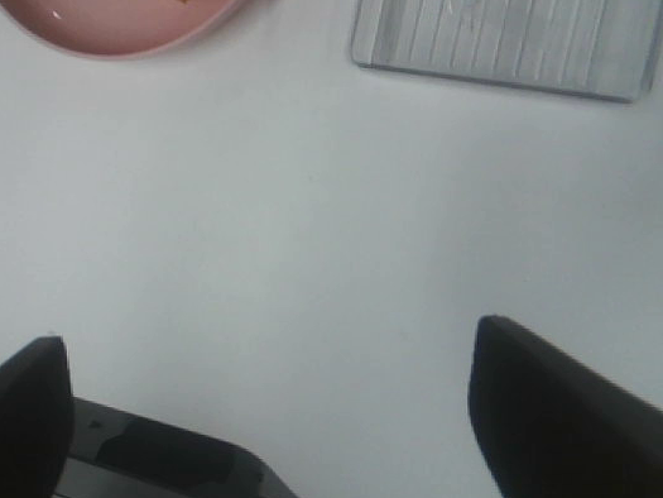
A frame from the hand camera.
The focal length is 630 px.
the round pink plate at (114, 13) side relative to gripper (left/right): left
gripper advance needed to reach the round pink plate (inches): 11.8
